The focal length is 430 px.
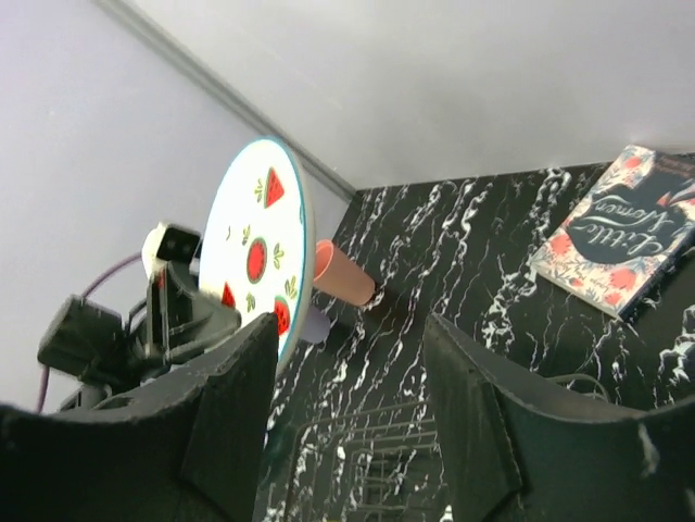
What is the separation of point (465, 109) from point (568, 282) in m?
0.287

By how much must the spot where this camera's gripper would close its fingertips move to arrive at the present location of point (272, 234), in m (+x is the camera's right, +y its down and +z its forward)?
(-0.060, -0.043, 0.179)

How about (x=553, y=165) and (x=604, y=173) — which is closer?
(x=604, y=173)

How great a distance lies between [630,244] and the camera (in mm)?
487

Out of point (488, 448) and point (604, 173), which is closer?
point (488, 448)

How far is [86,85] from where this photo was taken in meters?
0.723

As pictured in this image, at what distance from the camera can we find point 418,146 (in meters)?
0.761

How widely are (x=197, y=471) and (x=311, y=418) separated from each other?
0.729 meters

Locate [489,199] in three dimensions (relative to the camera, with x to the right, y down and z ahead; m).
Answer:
(0.232, -0.111, 0.716)

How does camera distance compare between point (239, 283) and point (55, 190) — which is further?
point (55, 190)

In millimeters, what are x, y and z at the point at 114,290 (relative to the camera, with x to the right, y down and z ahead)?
(-434, 46, 772)

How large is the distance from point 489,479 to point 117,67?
2.927 ft

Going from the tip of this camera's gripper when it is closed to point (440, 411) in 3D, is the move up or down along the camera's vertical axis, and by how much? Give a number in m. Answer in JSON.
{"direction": "down", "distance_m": 0.022}

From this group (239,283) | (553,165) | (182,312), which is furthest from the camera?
(553,165)

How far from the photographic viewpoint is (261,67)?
74.2 cm

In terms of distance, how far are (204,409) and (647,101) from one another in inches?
22.91

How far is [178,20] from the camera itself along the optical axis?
716 mm

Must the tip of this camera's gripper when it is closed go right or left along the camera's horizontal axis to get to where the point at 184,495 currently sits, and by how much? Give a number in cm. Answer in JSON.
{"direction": "left", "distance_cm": 2.6}

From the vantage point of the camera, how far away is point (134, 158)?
2.542 ft

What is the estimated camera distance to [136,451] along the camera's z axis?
0.055 metres

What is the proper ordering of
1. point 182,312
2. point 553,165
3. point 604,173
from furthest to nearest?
1. point 553,165
2. point 604,173
3. point 182,312

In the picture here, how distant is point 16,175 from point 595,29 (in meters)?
0.834

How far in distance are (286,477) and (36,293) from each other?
20.67 inches

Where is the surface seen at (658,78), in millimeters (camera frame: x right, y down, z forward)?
(328, -199, 449)

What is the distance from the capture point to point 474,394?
0.085 meters

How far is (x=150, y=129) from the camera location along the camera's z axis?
0.787 meters

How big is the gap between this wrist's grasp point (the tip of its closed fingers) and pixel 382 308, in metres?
0.627
